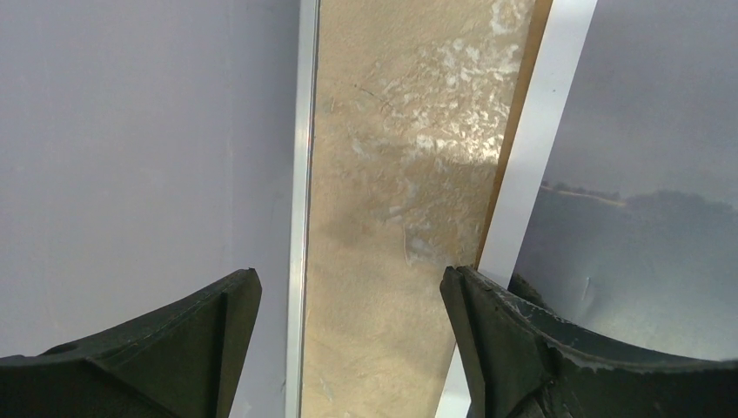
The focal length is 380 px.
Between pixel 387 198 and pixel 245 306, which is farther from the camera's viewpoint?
pixel 387 198

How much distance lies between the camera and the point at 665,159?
118 mm

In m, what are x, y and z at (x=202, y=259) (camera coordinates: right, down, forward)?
(-0.088, 0.024, 0.190)

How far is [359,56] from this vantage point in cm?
15.3

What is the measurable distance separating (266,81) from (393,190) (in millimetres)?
83

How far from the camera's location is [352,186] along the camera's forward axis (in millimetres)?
167

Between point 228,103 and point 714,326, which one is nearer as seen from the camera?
point 714,326

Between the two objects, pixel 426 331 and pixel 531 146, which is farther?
pixel 426 331

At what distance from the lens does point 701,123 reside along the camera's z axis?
0.112 metres

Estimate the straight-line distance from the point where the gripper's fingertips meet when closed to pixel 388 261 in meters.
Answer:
0.024

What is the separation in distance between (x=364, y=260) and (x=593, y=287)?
0.093 meters

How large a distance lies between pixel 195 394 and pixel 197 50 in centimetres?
13.8

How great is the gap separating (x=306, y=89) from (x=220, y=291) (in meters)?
0.099

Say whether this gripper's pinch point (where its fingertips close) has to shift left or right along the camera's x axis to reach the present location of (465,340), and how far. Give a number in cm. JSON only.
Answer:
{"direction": "right", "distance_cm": 4.1}

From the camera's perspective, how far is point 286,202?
0.623ft

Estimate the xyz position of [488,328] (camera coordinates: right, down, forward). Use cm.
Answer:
(3.4, 3.4, 11.0)

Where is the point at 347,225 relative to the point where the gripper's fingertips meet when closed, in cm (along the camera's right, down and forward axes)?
(-0.5, -1.9, 2.4)

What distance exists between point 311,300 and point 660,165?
155mm

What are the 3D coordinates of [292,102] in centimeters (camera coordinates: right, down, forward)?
(-3.8, -5.2, 17.4)

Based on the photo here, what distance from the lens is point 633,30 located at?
115 millimetres

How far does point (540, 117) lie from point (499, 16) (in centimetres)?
3.8

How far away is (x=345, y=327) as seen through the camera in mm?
186

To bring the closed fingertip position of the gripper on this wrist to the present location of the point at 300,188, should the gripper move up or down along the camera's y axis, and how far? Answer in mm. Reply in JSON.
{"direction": "up", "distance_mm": 37}

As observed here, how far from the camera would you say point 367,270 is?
17.3cm

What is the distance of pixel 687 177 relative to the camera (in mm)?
116

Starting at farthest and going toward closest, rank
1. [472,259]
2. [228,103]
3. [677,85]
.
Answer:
1. [228,103]
2. [472,259]
3. [677,85]

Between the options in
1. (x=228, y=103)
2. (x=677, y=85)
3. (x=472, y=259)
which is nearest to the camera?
(x=677, y=85)
